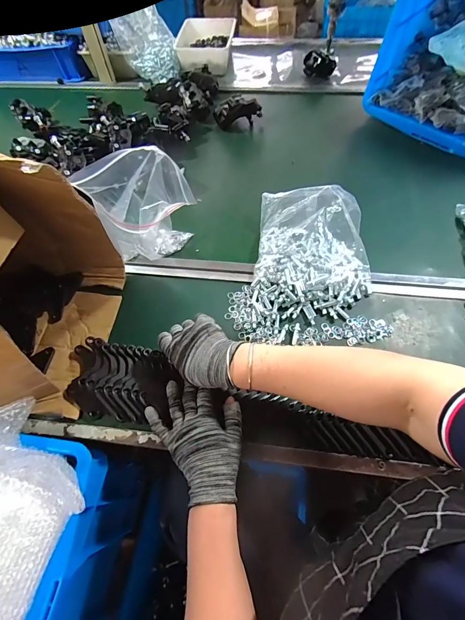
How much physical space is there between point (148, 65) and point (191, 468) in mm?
1055

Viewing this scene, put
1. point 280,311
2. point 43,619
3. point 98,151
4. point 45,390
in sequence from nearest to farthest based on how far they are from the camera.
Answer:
point 43,619 → point 45,390 → point 280,311 → point 98,151

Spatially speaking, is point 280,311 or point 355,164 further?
point 355,164

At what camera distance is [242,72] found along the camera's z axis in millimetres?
981

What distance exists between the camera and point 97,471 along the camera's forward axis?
47.4 centimetres

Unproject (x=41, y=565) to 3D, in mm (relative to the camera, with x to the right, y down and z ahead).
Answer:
(-210, 280, 353)

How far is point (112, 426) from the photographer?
1.535 ft

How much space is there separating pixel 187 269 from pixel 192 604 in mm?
471

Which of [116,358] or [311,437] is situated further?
[116,358]

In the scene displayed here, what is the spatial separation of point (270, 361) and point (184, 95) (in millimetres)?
767

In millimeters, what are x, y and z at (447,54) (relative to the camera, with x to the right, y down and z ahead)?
(447, -532, 669)

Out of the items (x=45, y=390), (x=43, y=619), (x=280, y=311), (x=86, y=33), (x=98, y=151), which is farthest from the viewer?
(x=86, y=33)

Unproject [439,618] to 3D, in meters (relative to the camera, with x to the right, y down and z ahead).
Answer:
(0.121, 0.180, 0.187)

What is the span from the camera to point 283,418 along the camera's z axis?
45.3cm

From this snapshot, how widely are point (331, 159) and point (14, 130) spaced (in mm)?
987

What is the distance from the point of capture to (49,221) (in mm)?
501

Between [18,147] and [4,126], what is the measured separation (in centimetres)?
44.0

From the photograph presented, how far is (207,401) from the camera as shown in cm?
43.0

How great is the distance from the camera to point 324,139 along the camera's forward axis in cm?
80.5

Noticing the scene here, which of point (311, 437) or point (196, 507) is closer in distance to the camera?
point (196, 507)

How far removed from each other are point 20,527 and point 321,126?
99.1 centimetres

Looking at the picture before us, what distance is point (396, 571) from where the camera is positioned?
0.211 meters

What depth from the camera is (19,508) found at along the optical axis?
36.8 cm
